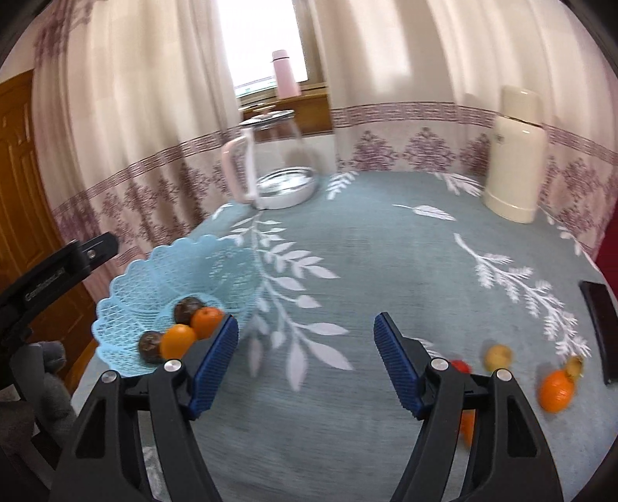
Q: Which is the closer of the two, the pink handle at (231, 169) or the light blue lattice basket at (125, 286)?
A: The light blue lattice basket.
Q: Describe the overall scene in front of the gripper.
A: A table by a curtained window is covered with a leaf-patterned cloth, with a basket of round fruit-like items on the left and more small round items on the right. A kettle and a tall cream container stand toward the back. Black gripper parts with blue pads reach in from the bottom of the view.
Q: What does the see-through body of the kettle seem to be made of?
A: It seems to be made of clear glass or clear plastic.
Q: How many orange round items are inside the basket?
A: Two
Q: What is the distance between the camera and pixel (205, 223), in meters?
A: 0.467 m.
